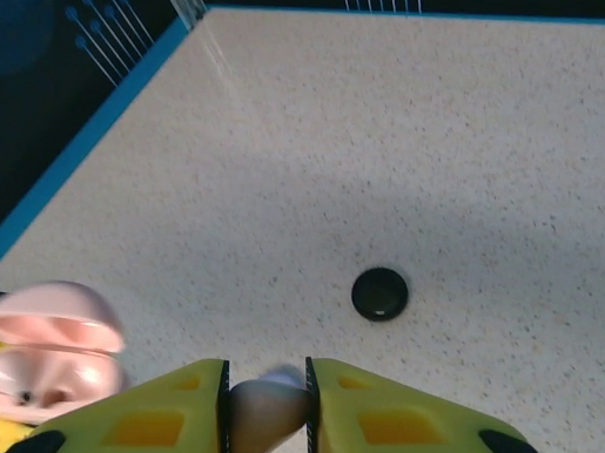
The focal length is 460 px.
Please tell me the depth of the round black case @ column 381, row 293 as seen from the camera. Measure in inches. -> 15.7 inches
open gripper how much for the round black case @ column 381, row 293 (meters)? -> 0.047 meters
